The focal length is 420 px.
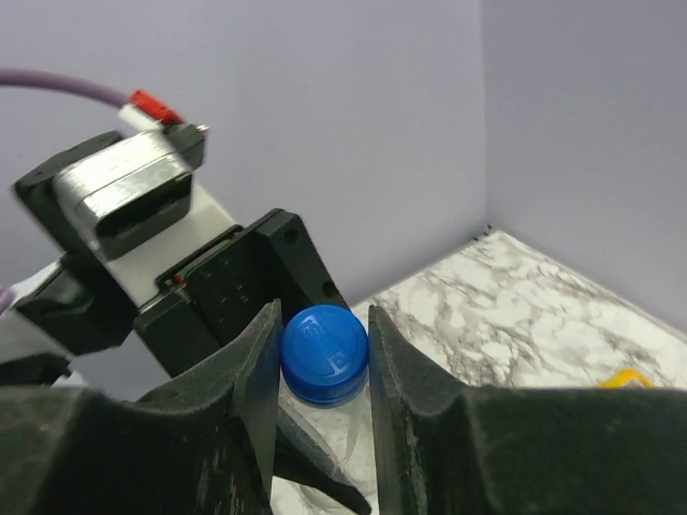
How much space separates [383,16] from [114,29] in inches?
15.76

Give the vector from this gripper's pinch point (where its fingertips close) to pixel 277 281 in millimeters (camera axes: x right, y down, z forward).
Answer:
(-28, -9, 58)

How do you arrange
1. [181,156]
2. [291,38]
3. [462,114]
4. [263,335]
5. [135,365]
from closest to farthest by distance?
[263,335], [181,156], [291,38], [135,365], [462,114]

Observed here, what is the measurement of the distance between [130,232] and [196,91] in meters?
0.52

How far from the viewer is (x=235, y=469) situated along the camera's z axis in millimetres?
74

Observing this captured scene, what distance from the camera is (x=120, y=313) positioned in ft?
0.93

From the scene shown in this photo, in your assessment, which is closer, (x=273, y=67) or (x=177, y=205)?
(x=177, y=205)

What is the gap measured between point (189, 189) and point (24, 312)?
0.652 feet

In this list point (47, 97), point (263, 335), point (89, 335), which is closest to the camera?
point (263, 335)

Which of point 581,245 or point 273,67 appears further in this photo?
point 581,245

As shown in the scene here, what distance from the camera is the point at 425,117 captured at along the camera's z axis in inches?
32.01

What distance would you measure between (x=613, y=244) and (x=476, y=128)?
1.158 feet

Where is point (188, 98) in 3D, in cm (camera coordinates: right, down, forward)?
(-22.8, -23.4, 60.1)

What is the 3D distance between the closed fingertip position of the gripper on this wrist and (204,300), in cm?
6.8

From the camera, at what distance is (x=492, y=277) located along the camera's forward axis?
89.5cm

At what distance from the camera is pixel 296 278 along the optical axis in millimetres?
198

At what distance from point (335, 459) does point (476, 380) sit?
0.61m

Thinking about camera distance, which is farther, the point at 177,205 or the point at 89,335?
the point at 89,335

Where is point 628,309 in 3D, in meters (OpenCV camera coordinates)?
(0.515, 0.089, 0.760)

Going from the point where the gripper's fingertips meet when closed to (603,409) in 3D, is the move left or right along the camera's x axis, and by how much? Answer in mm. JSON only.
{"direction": "right", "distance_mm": 26}

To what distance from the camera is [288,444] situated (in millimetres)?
169

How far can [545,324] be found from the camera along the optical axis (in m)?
0.77

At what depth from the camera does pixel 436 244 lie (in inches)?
39.29

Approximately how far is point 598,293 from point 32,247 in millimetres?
965

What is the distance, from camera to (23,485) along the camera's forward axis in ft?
0.10

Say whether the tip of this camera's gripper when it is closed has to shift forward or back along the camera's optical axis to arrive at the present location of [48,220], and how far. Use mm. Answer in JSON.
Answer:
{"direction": "forward", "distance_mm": 69}

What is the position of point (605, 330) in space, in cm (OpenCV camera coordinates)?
(45.9, 12.5, 73.7)
